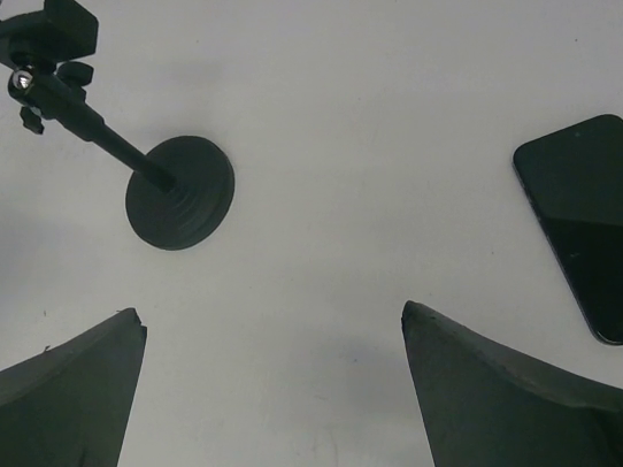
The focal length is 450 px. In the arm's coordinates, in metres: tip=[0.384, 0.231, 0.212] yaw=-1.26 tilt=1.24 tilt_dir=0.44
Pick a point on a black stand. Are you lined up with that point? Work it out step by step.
Black stand: at (182, 183)
Spot straight below the gripper: (375, 371)
Gap right in the picture ≈ -0.157 m
Gap up in the picture ≈ 0.170 m
Picture right, in the arm's axes = (cos(yaw), sin(yaw)) = (cos(-1.26), sin(-1.26)) = (0.306, -0.952)
Picture up, in the arm's axes = (-sin(yaw), cos(yaw)) = (0.952, 0.306)
Move = gap right × picture right + gap up × picture up = -0.157 × (0.306, -0.952) + 0.170 × (0.952, 0.306) = (0.114, 0.201) m
New position = tip + move = (0.384, 0.231) + (0.114, 0.201) = (0.498, 0.432) m
Length of the move = √(0.114² + 0.201²) = 0.231 m
Lined up (within 0.02 m)? 0.231 ≥ 0.02, so no
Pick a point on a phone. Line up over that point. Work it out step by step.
Phone: at (581, 174)
Spot straight below the gripper: (375, 371)
Gap right in the picture ≈ 0.150 m
Gap up in the picture ≈ 0.122 m
Picture right, in the arm's axes = (cos(yaw), sin(yaw)) = (cos(-1.26), sin(-1.26)) = (0.306, -0.952)
Picture up, in the arm's axes = (-sin(yaw), cos(yaw)) = (0.952, 0.306)
Move = gap right × picture right + gap up × picture up = 0.150 × (0.306, -0.952) + 0.122 × (0.952, 0.306) = (0.162, -0.105) m
New position = tip + move = (0.384, 0.231) + (0.162, -0.105) = (0.546, 0.126) m
Length of the move = √(0.162² + (-0.105)²) = 0.193 m
Lined up before moving (within 0.02 m)? 0.193 ≥ 0.02, so no
